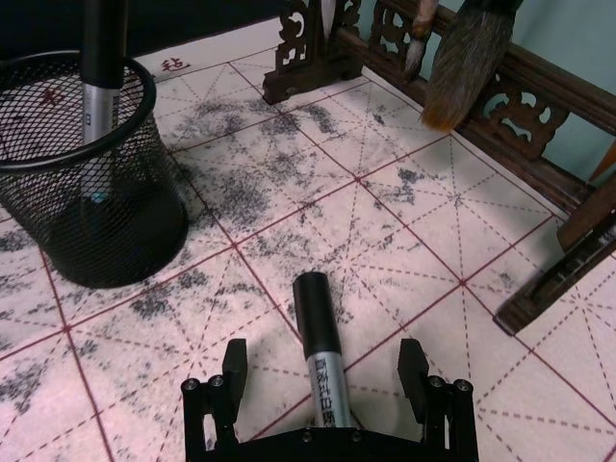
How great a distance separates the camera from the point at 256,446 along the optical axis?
101mm

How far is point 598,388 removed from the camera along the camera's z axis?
0.636 ft

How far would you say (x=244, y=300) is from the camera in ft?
0.712

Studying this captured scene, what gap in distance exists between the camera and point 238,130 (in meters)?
0.309

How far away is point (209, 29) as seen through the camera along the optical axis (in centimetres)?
41.2

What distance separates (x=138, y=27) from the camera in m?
0.408

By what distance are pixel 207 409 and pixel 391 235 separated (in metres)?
0.159

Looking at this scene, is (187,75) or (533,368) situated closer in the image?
(533,368)

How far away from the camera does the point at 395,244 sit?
244mm

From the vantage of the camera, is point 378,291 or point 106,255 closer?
point 106,255

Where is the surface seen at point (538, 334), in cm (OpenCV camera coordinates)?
(13.1, 5.8, 21.1)

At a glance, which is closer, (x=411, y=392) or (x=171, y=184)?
(x=411, y=392)

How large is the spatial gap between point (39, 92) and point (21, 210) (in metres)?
0.075

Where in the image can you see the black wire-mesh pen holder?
(88,206)

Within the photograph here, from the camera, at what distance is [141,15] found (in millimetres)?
424

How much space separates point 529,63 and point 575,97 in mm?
28

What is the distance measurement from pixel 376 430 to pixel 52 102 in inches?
9.55

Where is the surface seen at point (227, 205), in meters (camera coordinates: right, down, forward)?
(-0.053, -0.017, 0.259)
